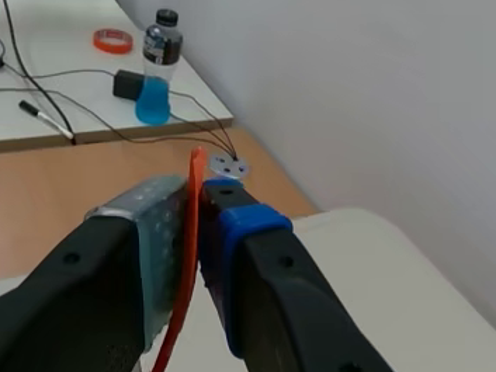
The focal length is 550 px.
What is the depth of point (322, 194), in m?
0.98
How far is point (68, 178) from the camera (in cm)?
91.3
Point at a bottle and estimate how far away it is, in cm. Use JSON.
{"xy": [163, 41], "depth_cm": 97.3}
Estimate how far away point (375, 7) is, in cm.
80.1
